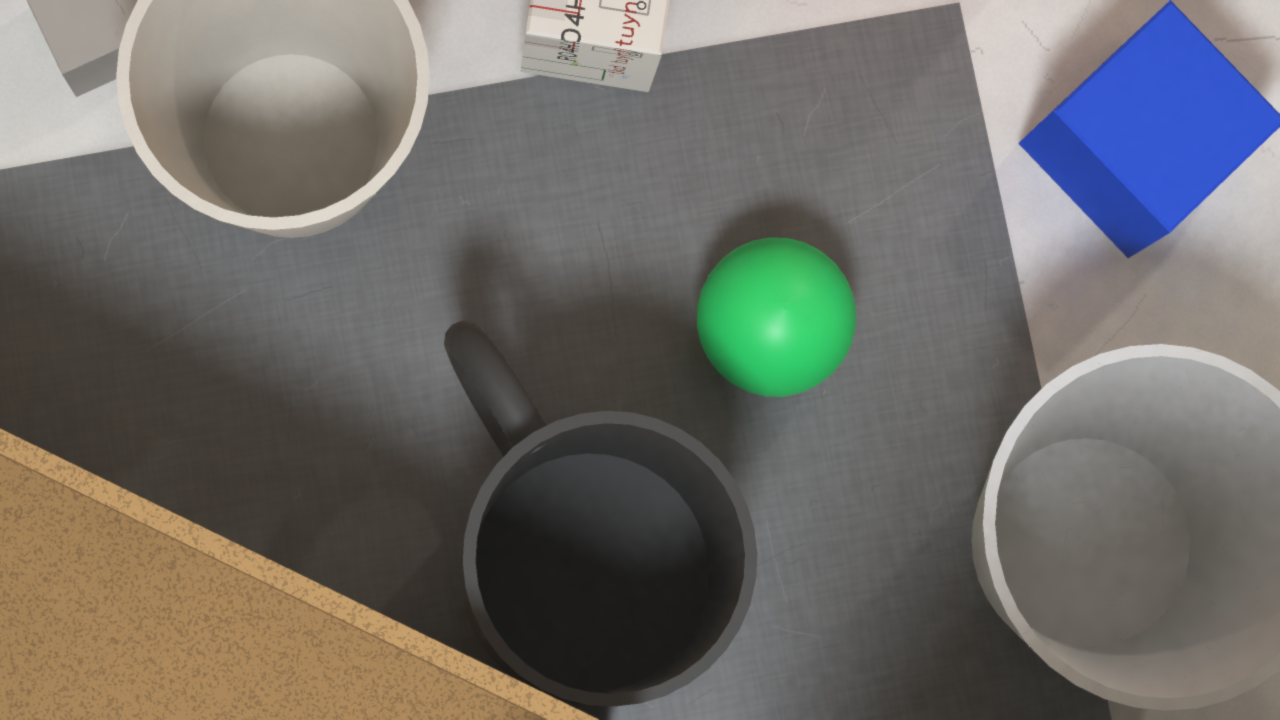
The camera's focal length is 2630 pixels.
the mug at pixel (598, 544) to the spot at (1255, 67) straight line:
0.232 meters
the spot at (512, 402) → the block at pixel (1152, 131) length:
0.190 meters
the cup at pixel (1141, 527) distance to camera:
0.725 meters
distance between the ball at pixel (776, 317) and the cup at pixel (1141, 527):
0.124 meters
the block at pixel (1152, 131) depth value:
0.697 meters
